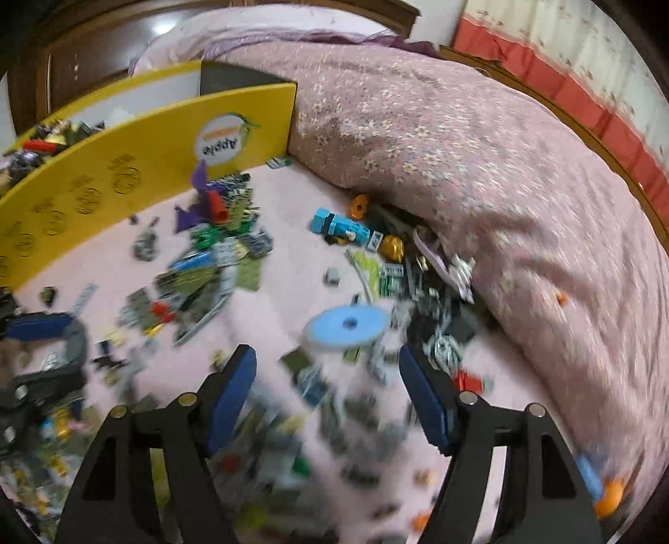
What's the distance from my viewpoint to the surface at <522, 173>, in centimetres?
I'd estimate 15.1 cm.
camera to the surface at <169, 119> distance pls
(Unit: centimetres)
I'd say 14.3 cm.
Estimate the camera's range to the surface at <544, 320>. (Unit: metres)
The surface at <544, 320> sits about 0.122 m away.
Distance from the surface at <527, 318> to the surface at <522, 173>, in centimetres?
Looks like 11.7 cm.
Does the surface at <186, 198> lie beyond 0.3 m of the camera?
No.
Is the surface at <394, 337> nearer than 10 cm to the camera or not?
No.
